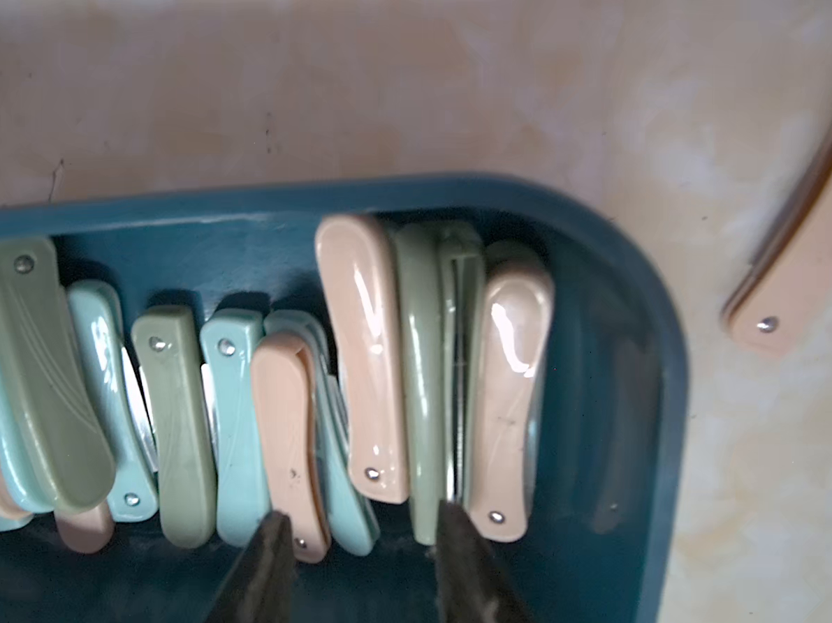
1. Give me the side offset to the pink fruit knife, measured from the fingertips. I need it in mm. No need to be exact. Count right as positive.
-2
2. Forward gap along the approach axis between gripper tips and the pink fruit knife, in mm? No need to be exact.
62
